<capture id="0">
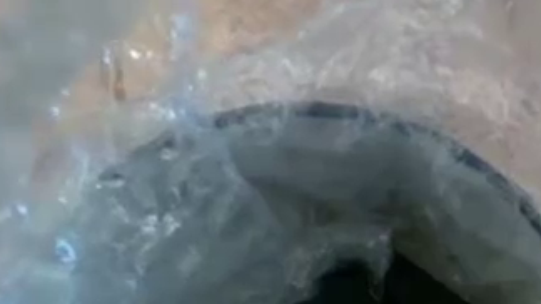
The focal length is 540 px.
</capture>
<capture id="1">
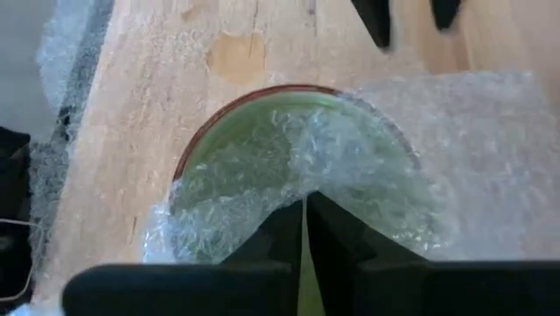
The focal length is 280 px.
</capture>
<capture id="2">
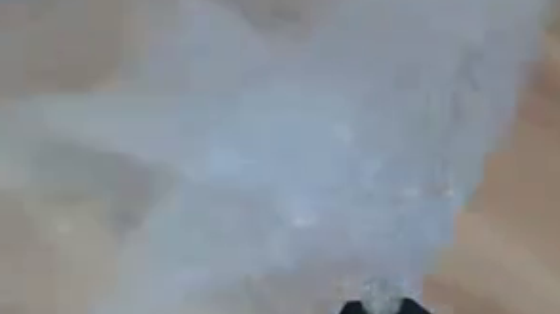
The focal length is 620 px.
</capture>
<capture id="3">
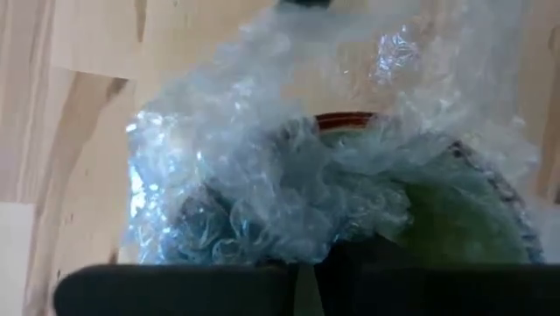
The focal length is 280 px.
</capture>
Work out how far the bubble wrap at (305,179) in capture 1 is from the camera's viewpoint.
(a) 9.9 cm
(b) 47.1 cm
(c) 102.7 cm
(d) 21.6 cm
(a)
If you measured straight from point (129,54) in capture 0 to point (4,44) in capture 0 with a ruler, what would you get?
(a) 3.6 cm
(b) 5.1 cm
(b)
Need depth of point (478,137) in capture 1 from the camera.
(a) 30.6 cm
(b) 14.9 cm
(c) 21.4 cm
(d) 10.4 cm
(c)
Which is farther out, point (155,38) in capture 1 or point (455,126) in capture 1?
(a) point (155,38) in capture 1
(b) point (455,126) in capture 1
(a)
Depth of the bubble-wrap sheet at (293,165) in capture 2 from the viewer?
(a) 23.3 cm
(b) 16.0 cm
(a)
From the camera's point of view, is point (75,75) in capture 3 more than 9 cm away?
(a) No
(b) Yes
(b)
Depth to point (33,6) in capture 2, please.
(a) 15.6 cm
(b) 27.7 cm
(b)
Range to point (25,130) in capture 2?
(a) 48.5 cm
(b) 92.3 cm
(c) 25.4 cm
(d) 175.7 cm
(c)
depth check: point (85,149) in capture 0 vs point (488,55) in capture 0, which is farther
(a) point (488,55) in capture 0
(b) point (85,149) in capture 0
(b)
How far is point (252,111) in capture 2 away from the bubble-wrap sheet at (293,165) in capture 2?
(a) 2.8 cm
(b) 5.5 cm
(a)
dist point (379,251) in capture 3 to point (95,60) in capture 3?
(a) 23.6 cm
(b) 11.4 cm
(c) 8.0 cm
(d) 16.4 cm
(d)
